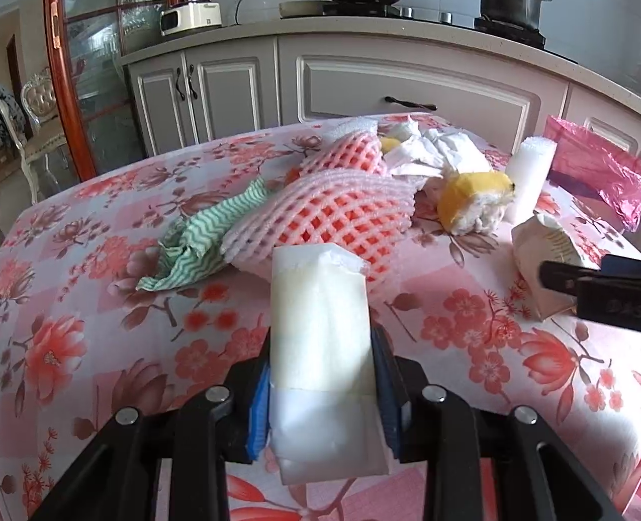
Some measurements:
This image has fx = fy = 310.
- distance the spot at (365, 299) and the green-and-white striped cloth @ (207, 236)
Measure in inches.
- 4.6 inches
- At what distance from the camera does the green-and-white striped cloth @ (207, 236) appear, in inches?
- 7.4 inches
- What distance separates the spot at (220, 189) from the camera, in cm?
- 31.9 centimetres
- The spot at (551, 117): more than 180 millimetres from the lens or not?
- yes
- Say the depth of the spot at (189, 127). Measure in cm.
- 100.4 centimetres
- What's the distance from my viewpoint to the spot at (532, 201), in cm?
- 26.3 centimetres
